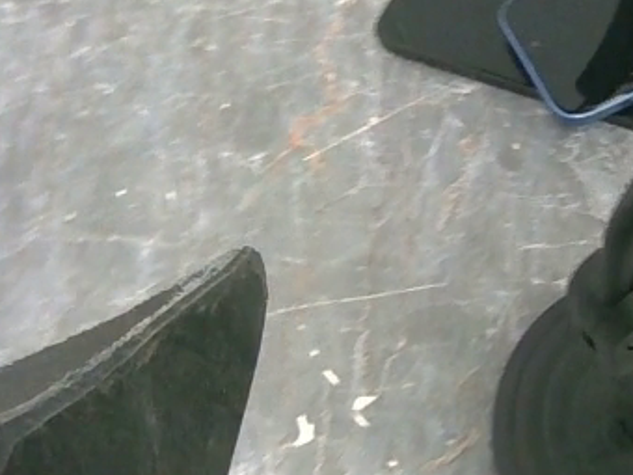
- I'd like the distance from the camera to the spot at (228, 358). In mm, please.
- The camera is 138 mm from the spot at (228, 358).
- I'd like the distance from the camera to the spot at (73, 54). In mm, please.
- The camera is 465 mm from the spot at (73, 54).
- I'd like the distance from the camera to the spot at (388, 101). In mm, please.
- The camera is 373 mm from the spot at (388, 101).
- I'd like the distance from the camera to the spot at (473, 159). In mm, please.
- The camera is 342 mm from the spot at (473, 159).
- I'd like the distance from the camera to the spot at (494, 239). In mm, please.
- The camera is 324 mm from the spot at (494, 239).
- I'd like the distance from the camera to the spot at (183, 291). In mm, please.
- The camera is 130 mm from the spot at (183, 291).
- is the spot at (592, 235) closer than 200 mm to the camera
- Nope
